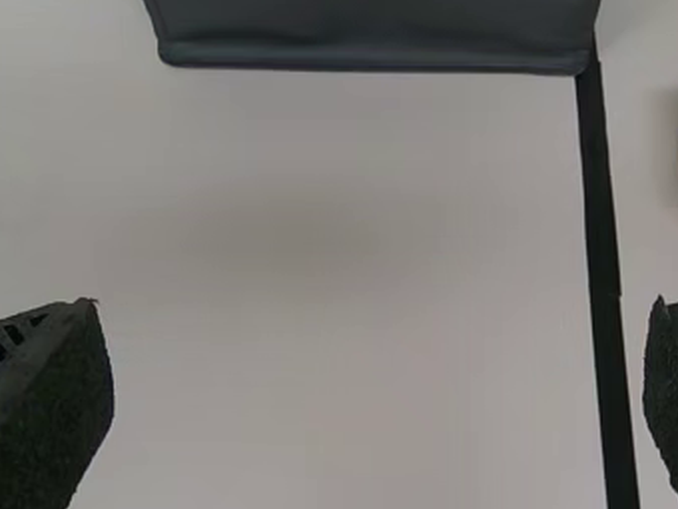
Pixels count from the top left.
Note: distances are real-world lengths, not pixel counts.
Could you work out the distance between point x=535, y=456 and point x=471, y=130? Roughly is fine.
approximately 218 millimeters
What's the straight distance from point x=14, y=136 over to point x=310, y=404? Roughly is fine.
approximately 275 millimeters
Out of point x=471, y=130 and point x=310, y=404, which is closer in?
point x=310, y=404
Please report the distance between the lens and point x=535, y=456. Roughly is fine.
approximately 419 millimeters
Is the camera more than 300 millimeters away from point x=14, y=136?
yes
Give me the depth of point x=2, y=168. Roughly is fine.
approximately 537 millimeters
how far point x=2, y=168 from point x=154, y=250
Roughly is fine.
approximately 123 millimeters
